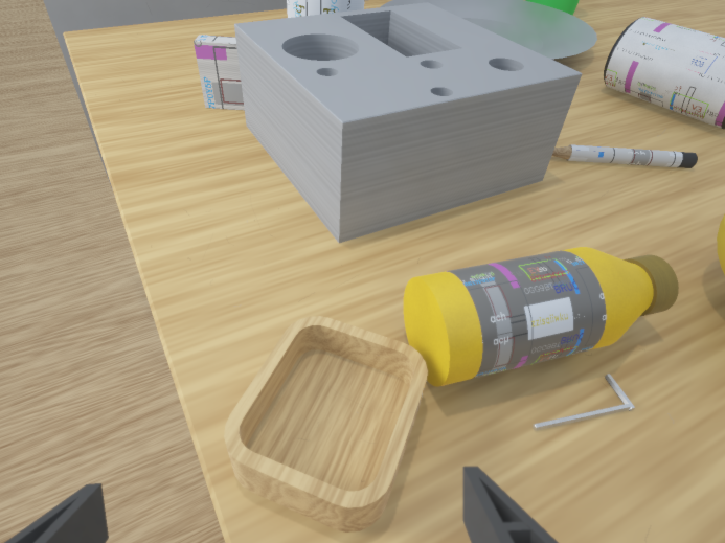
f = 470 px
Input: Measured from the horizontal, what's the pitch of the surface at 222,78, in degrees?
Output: Approx. 90 deg.
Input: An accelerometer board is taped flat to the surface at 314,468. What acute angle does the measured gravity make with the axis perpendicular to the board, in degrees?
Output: Approx. 0 deg.
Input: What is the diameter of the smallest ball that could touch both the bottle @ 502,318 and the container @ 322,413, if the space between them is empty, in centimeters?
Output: Approx. 0.5 cm.
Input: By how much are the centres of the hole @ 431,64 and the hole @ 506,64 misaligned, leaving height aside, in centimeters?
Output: Approx. 5.0 cm.
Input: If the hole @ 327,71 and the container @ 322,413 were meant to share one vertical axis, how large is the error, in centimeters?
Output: Approx. 19.3 cm.
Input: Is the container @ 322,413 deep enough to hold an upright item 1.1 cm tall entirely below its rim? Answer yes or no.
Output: Yes.
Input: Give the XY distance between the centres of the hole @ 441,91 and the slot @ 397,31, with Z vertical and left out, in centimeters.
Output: Approx. 10.9 cm.
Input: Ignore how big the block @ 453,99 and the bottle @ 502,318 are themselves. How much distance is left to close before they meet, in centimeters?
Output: Approx. 7.5 cm.
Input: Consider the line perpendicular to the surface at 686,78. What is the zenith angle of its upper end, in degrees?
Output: Approx. 82 deg.
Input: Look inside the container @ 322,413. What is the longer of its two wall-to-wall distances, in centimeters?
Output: Approx. 6.5 cm.
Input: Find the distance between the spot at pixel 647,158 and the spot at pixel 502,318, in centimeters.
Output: Approx. 27.0 cm.
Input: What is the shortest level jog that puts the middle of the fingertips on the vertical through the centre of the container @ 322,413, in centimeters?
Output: Approx. 6.0 cm.
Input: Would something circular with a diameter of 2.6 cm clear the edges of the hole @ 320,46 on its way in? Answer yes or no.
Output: Yes.
